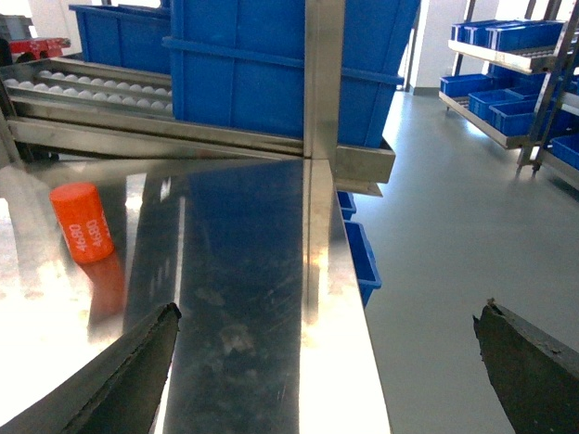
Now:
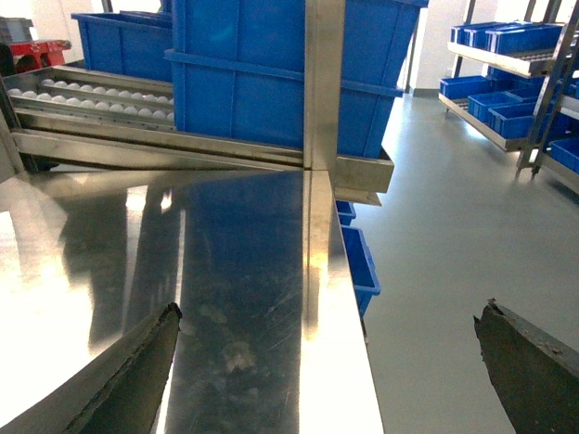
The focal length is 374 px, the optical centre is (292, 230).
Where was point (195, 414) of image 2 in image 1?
[191, 396]
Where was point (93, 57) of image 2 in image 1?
[91, 50]
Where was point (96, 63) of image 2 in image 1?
[95, 56]
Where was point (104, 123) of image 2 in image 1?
[101, 112]
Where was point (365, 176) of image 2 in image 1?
[366, 166]
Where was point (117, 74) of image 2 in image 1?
[115, 66]
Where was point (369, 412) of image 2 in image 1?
[372, 393]
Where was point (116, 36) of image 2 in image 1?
[114, 28]
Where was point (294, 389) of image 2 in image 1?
[294, 370]
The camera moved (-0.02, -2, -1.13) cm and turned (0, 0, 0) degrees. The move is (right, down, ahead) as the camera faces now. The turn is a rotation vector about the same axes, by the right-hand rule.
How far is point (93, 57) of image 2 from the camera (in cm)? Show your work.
Same point in image 1: (91, 50)
Lens distortion: small
With the camera's turn undone = (91, 50) rotated by (0, 0, 0) degrees = (91, 50)
Parallax in y = 50 − 57 = -7 px, too small to triangulate
Estimated depth ≈ 117.2 cm
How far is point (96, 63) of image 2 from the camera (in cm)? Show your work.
Same point in image 1: (95, 56)
Lens distortion: small
With the camera's turn undone = (95, 56) rotated by (0, 0, 0) degrees = (95, 56)
Parallax in y = 56 − 63 = -7 px, too small to triangulate
Estimated depth ≈ 118.0 cm
